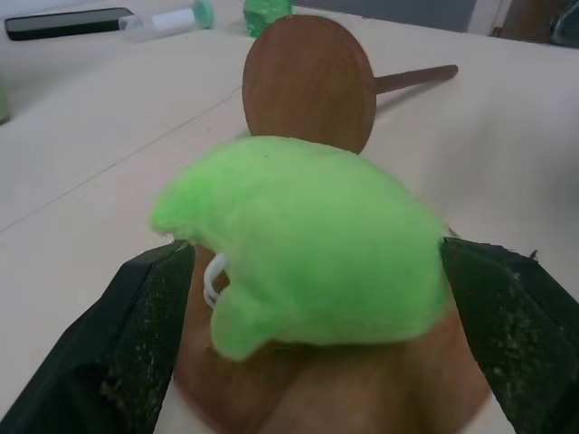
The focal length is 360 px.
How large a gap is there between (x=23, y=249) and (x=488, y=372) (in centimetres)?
20.0

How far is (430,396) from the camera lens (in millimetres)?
113

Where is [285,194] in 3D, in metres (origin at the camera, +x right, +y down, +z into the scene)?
(-0.001, -0.007, 0.099)

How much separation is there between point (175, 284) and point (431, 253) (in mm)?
69

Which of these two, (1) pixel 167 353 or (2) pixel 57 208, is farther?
(2) pixel 57 208

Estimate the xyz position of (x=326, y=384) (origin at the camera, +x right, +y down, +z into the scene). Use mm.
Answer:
(12, 54, 115)

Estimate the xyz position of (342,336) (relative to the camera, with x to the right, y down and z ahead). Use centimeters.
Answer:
(1.6, 3.5, 10.6)

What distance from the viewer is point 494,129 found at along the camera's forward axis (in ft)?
0.915

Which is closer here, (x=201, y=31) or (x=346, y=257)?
(x=346, y=257)

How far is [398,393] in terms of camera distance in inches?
4.46

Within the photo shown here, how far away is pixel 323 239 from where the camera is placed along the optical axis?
90 millimetres

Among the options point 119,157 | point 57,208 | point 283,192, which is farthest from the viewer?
point 119,157

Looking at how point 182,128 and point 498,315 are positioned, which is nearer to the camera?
point 498,315

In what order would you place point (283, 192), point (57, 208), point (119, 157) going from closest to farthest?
1. point (283, 192)
2. point (57, 208)
3. point (119, 157)

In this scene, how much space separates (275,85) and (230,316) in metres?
0.141

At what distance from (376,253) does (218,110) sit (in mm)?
241

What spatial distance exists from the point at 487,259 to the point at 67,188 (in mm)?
222

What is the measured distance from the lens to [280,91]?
0.195 meters

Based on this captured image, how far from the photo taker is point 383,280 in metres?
0.093

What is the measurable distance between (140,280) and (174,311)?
1.7 centimetres

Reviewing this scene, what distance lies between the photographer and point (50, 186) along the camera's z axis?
0.212 meters

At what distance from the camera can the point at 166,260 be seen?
3.28 inches

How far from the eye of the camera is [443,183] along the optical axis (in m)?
0.223
